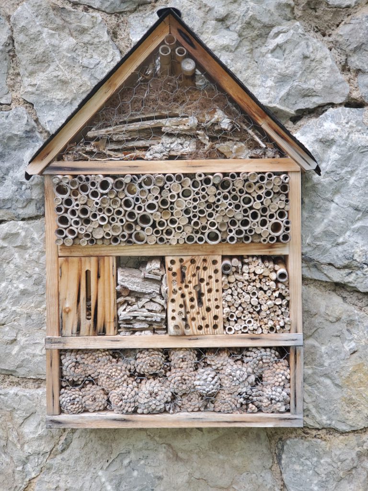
Seen from the camera, the pine cone seen at [236, 377] lies at a depth of 91 centimeters.
From where the picture was taken, the wooden batten seen at [171, 165] is about 90 centimeters away.
Along the camera's viewing axis, the drilled wood block seen at [194, 295] is 91 centimeters out.
Looking through the camera, the bundle of bamboo tubes seen at [172, 209] is about 90 centimeters away.
Relative to the camera, the insect hotel seen at [173, 247] sits at a depth of 91 centimeters.
